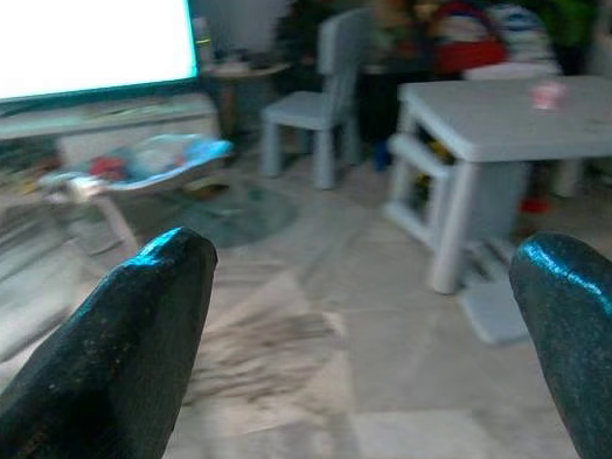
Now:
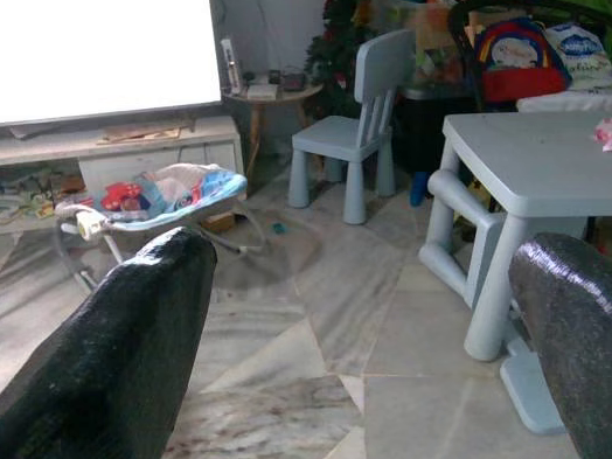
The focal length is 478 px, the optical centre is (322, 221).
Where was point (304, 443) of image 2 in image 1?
[295, 365]
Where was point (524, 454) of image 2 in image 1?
[482, 362]
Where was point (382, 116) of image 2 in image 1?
[348, 88]
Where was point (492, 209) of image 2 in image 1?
[450, 162]
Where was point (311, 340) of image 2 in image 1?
[294, 286]
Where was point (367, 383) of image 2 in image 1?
[346, 317]
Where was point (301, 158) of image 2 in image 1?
[273, 130]
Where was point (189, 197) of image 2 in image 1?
[173, 164]
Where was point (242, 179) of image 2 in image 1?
[224, 144]
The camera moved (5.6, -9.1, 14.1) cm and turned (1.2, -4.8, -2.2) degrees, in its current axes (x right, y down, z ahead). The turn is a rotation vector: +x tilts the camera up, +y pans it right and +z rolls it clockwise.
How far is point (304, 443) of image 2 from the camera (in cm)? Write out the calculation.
In image 1: (295, 365)
Lens distortion: small
Without the rotation = (295, 365) rotated by (-1.2, 4.8, 2.2) degrees = (329, 375)
Disparity in y = 375 - 443 = -68 px
Pixels from centre = 375 - 221 = 154 px
Depth = (focal length × move down - pixels from centre × move ahead) / disparity = (478 × (-9.1) - 154 × 14.1) / (-68) = (-4349.8 - 2171.4) / (-68) = -6521.2 / (-68) = 95.9 cm
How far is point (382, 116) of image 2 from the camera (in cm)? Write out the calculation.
In image 1: (348, 88)
Lens distortion: small
Without the rotation = (348, 88) rotated by (-1.2, 4.8, 2.2) degrees = (393, 100)
Disparity in y = 100 - 116 = -16 px
Pixels from centre = 100 - 221 = -121 px
Depth = (focal length × move down - pixels from centre × move ahead) / disparity = (478 × (-9.1) - (-121) × 14.1) / (-16) = (-4349.8 - (-1706.1)) / (-16) = -2643.7 / (-16) = 165.2 cm
